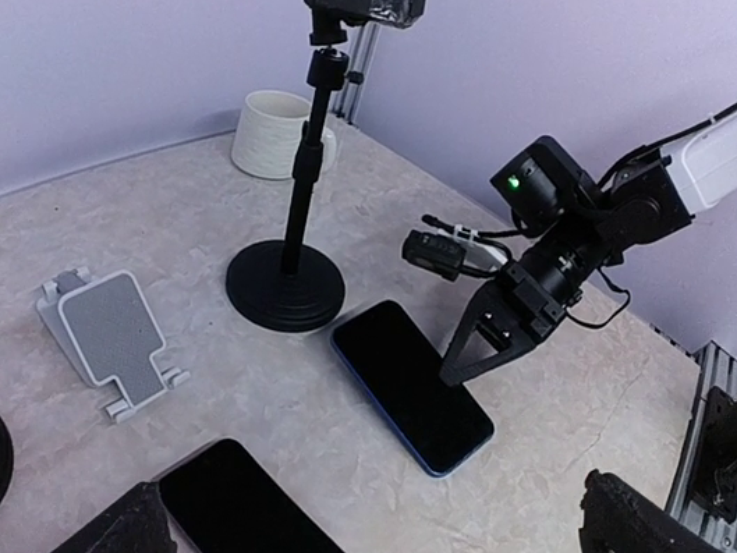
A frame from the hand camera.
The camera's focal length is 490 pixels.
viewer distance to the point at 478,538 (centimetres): 31.6
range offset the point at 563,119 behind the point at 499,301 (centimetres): 26.5
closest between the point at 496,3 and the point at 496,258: point at 496,258
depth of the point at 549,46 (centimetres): 61.8
